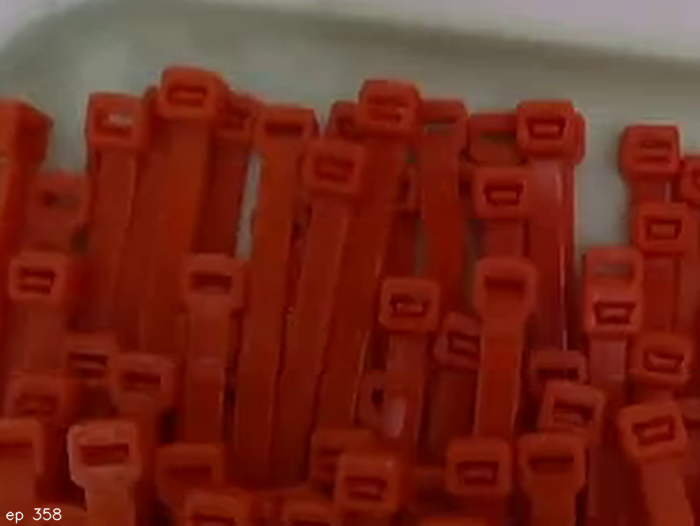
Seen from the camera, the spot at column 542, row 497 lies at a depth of 0.122 meters.
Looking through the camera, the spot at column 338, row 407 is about 0.137 meters away.
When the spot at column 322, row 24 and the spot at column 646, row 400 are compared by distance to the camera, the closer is the spot at column 646, row 400.
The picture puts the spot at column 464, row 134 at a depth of 0.142 meters.
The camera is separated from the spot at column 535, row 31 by 0.140 meters.
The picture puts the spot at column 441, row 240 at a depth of 0.138 meters.
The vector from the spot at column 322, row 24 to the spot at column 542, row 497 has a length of 0.082 meters.
